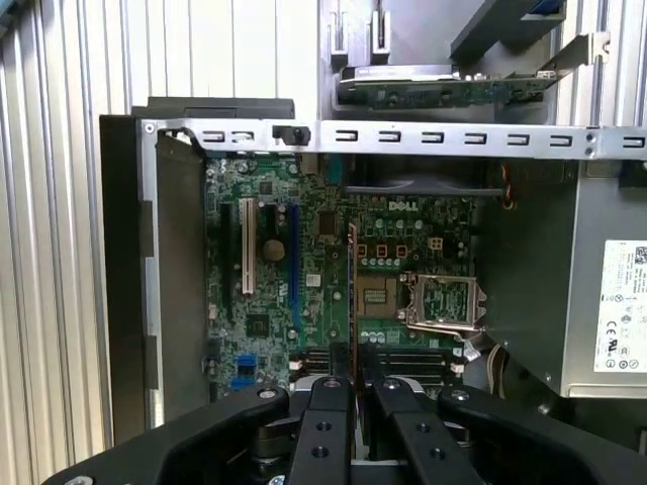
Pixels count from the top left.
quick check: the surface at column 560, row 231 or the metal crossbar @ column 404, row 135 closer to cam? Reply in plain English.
Between the metal crossbar @ column 404, row 135 and the surface at column 560, row 231, the nearer to the camera turns out to be the metal crossbar @ column 404, row 135.
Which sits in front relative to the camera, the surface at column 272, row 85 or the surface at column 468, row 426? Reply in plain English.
The nearer to the camera, of the surface at column 272, row 85 and the surface at column 468, row 426, is the surface at column 468, row 426.
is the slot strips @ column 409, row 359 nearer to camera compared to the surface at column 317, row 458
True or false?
False
